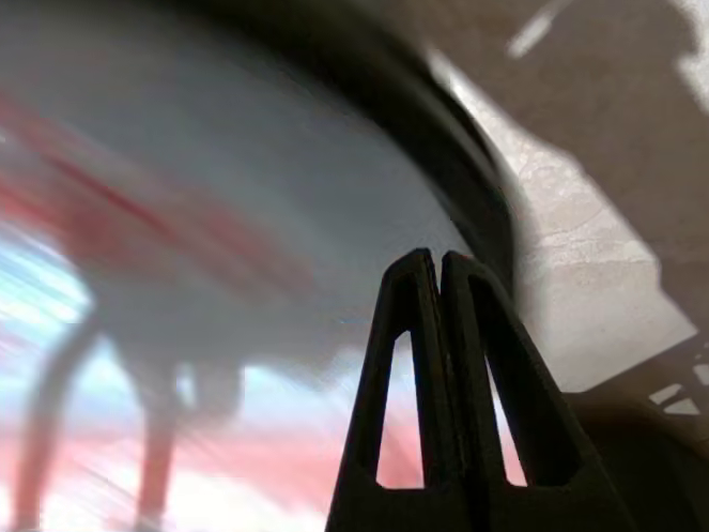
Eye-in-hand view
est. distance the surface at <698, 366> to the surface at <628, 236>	194 millimeters
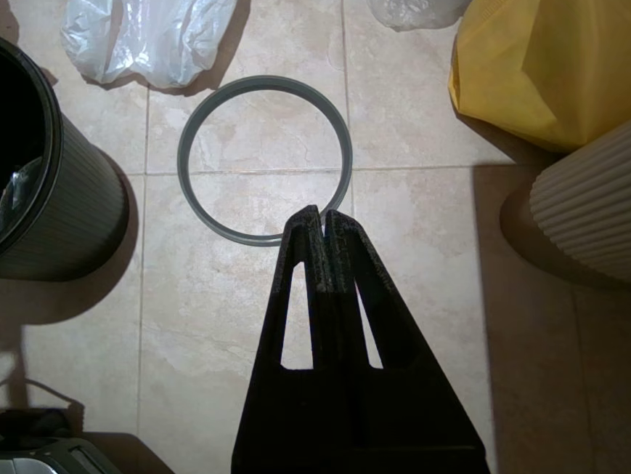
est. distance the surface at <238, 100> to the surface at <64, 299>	388 millimeters
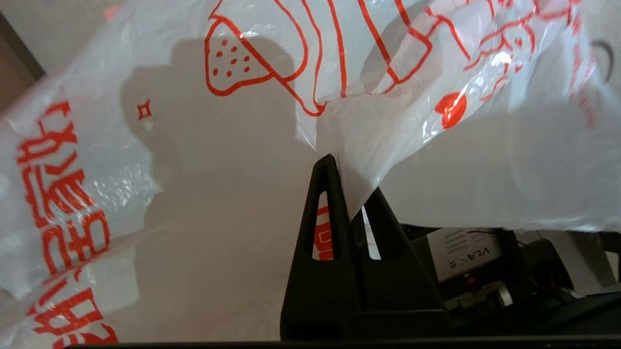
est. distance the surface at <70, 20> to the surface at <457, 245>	672 millimeters
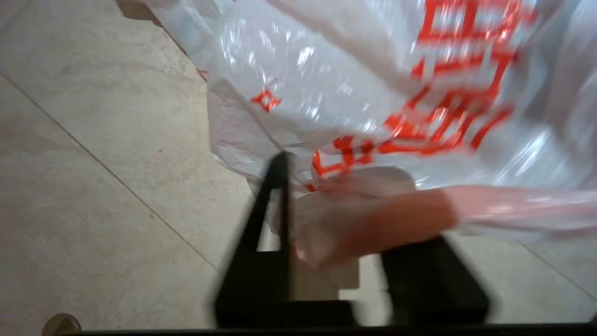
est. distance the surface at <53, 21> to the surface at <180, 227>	412 millimeters
